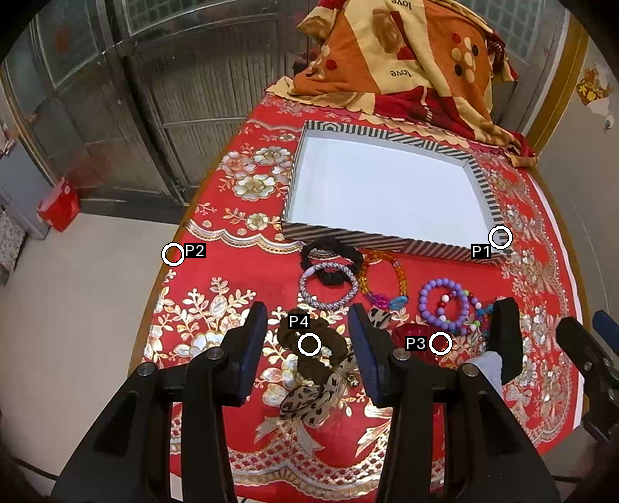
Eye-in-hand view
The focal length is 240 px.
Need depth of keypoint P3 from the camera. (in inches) 8.7 inches
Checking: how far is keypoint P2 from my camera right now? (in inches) 10.7 inches
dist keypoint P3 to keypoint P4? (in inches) 5.8 inches
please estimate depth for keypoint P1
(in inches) 11.0 inches
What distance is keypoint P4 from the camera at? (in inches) 8.5 inches
